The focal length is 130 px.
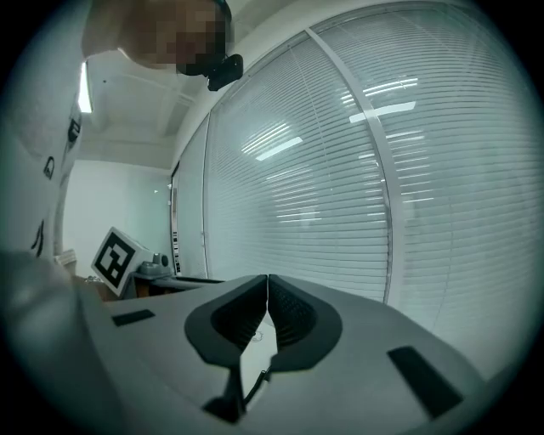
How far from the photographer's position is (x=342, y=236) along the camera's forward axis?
0.35m

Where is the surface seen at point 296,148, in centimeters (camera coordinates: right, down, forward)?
(8.7, -25.0, 44.3)

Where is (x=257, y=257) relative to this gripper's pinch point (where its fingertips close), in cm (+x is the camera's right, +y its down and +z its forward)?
(-6.1, 14.0, 45.6)

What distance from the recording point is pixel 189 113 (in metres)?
1.64

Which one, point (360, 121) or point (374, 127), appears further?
point (360, 121)

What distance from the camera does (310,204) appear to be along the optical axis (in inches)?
16.26

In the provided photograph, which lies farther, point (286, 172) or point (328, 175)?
point (286, 172)

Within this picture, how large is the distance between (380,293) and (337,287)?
131 mm

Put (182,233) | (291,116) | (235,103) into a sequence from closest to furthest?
1. (291,116)
2. (235,103)
3. (182,233)

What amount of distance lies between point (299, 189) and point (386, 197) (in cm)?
26.7

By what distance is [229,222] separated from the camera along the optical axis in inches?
27.72

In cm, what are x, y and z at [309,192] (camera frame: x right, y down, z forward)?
(12.3, -7.6, 41.4)

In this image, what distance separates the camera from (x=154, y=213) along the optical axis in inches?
79.81

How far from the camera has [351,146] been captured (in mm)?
322

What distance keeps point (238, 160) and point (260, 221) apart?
1.226 feet

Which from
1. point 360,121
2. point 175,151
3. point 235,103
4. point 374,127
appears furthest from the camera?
point 175,151

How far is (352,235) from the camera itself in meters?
0.33

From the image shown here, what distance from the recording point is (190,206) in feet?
3.71

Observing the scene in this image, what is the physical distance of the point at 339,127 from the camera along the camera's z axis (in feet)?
1.11

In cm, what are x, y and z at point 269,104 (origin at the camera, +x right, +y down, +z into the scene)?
(-2.0, -55.8, 53.0)

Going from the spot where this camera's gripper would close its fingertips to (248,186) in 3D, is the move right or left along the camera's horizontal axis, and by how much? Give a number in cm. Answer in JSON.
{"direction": "left", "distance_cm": 11.0}

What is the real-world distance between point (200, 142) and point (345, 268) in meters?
1.47

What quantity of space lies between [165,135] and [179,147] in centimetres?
114.4

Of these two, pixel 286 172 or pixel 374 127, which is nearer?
pixel 374 127

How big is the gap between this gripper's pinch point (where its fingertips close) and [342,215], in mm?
324

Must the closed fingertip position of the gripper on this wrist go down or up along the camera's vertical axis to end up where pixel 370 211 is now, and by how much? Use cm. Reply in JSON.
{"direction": "up", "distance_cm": 6.2}

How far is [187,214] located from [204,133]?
83.2 cm
